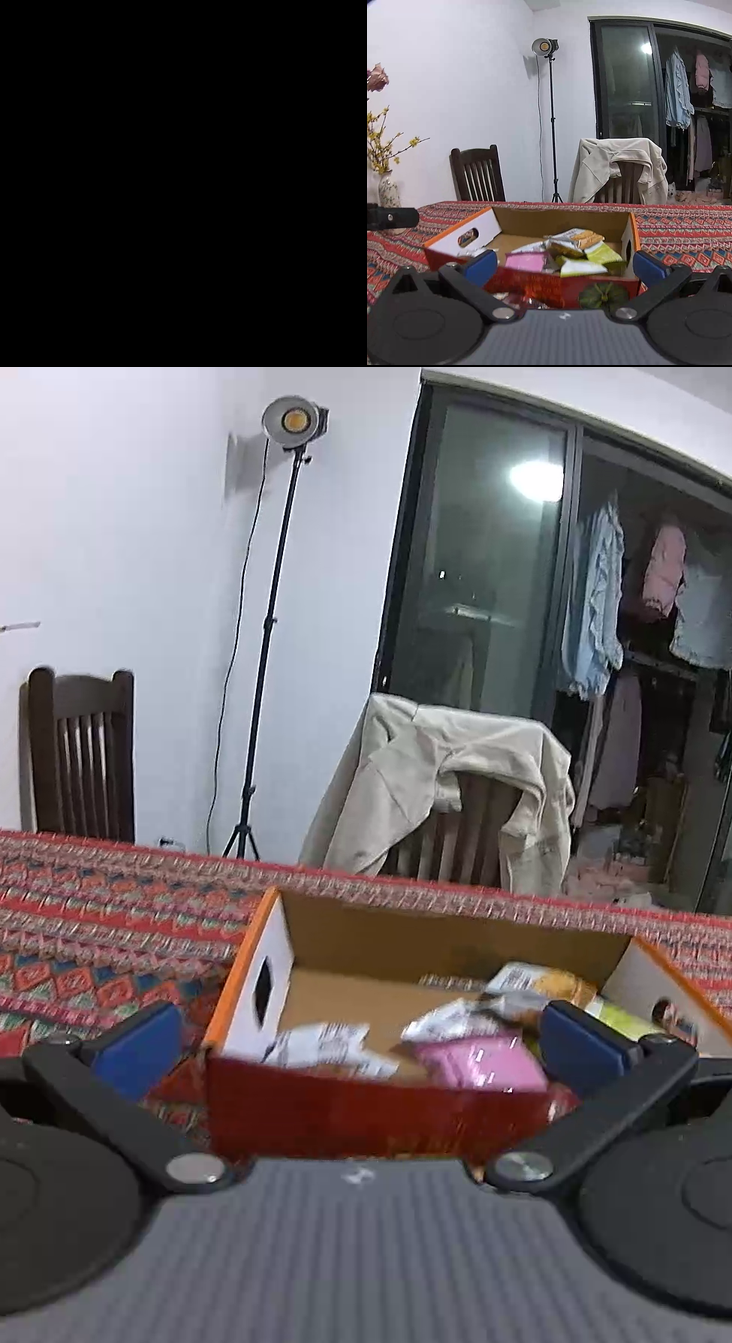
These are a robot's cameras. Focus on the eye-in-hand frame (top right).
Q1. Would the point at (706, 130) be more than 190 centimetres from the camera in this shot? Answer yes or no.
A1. yes

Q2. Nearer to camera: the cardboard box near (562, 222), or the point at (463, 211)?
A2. cardboard box near (562, 222)

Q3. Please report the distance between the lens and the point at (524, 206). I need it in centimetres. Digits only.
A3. 70.8

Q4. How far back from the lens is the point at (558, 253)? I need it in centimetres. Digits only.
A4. 33.0

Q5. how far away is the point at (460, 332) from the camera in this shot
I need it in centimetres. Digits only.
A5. 4.1

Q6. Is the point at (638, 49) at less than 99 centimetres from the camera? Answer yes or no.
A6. no

